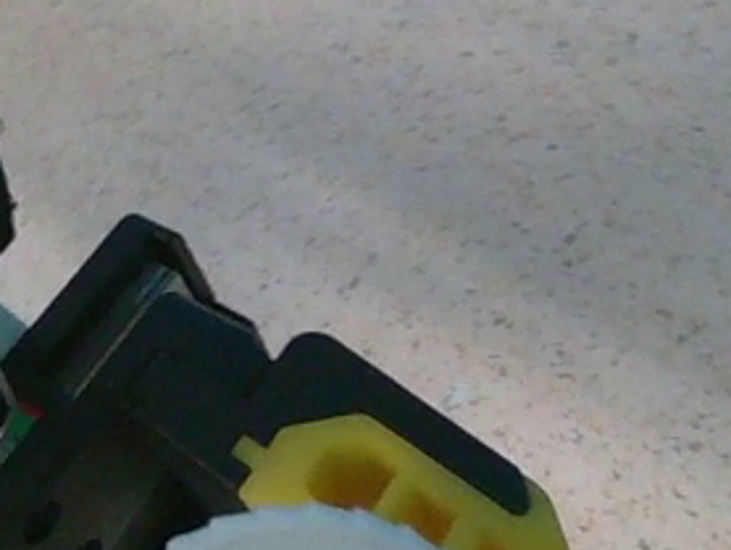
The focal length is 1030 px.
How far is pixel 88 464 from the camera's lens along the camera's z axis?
143 millimetres

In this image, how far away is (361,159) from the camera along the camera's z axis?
43.0 centimetres

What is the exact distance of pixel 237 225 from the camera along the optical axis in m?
0.444

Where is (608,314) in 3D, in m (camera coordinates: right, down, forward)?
(0.084, 0.014, 0.364)

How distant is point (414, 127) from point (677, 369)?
14.6cm

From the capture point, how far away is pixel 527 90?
410mm

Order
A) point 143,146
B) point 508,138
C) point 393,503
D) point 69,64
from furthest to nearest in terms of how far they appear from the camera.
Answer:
1. point 69,64
2. point 143,146
3. point 508,138
4. point 393,503

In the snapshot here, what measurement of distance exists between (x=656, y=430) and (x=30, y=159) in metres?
0.333

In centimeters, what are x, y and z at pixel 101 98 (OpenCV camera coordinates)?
(-13.3, -8.8, 50.7)

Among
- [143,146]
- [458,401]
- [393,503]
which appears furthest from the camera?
[143,146]

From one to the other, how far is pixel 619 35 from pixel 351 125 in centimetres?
11.4

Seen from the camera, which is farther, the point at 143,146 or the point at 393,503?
the point at 143,146

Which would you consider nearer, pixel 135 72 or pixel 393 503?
pixel 393 503

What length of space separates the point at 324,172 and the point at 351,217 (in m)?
0.026

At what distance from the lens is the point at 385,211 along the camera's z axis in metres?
0.416

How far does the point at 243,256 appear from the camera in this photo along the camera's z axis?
436 mm

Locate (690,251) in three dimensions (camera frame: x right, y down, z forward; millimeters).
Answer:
(111, -8, 361)

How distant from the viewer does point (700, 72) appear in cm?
38.4

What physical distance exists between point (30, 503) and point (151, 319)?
0.100 ft

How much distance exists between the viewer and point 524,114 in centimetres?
40.7

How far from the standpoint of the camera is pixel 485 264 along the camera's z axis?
39.0 cm

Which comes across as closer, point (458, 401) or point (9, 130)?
point (458, 401)
